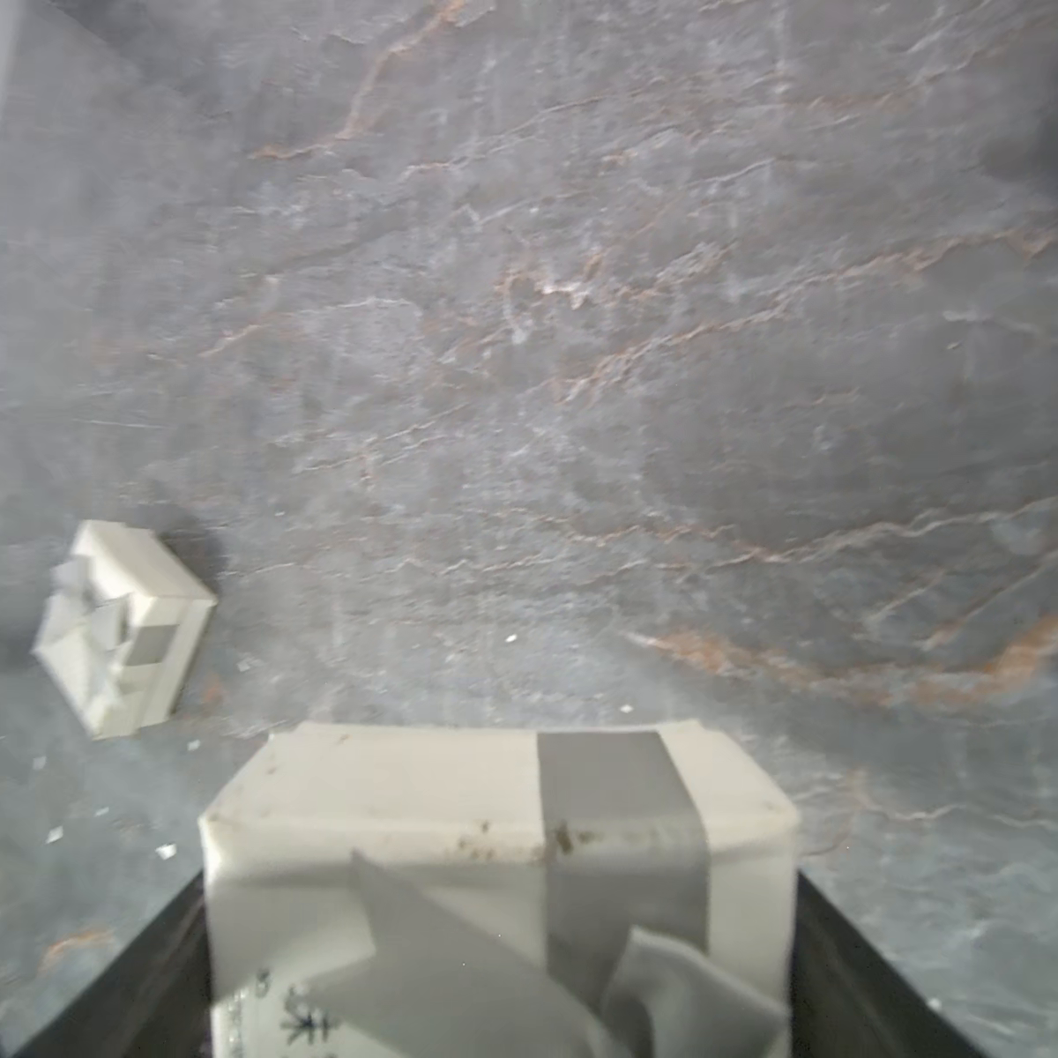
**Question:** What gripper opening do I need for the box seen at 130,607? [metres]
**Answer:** 0.078

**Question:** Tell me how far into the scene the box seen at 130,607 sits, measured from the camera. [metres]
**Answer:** 0.275

